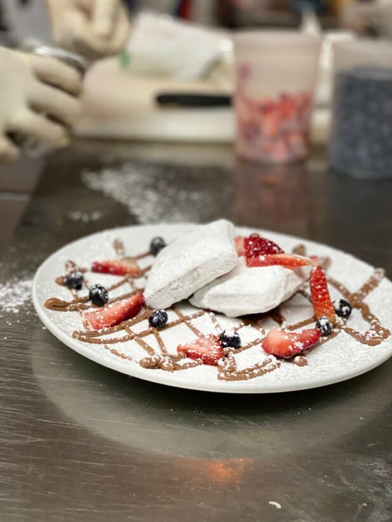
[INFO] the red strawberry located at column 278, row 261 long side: 4 cm
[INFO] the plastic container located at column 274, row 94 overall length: 14 cm
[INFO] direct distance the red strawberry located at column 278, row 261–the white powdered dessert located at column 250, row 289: 3 cm
